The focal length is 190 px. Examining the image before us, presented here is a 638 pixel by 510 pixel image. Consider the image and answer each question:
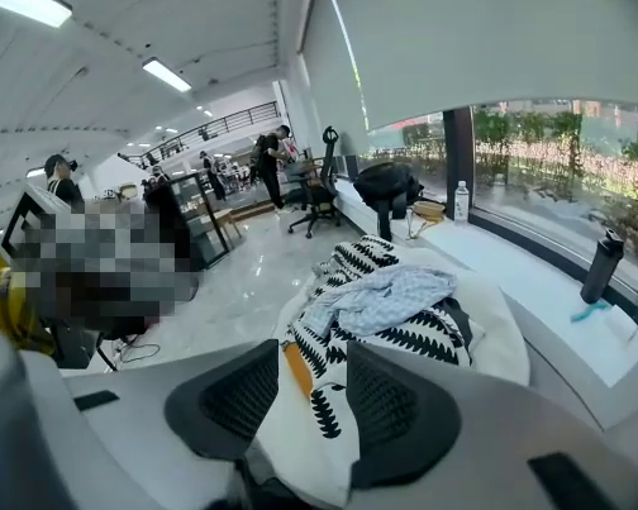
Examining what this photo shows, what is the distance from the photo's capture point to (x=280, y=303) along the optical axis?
1.252 m

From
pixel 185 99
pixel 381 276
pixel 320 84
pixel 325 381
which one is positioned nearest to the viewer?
pixel 325 381

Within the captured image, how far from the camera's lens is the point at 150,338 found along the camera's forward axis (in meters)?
1.129

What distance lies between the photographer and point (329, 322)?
549mm

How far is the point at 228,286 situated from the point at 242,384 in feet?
5.574

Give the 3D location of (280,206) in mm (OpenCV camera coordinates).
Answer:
(-687, -859, 3306)

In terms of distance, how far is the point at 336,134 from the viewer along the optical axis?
6.013ft

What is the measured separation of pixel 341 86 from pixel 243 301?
82.77 inches

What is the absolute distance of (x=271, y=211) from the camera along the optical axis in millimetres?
3501

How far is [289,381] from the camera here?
22.96 inches

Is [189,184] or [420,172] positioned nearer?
[420,172]

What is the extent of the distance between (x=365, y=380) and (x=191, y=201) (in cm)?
229.7

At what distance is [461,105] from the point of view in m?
0.527

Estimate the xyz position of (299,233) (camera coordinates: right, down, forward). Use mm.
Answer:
(-233, -257, 2255)

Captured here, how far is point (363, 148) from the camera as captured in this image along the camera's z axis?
1.539 meters

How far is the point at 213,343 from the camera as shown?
1.029m

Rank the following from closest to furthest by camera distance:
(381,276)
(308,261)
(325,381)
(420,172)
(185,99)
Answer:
(325,381)
(381,276)
(420,172)
(308,261)
(185,99)

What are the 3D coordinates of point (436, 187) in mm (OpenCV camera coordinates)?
(735, -417, 1060)

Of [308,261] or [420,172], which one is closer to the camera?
[420,172]

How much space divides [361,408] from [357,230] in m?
1.876

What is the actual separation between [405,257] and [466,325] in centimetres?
31.0

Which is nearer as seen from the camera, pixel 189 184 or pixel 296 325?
pixel 296 325

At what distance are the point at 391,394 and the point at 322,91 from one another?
2.838 m
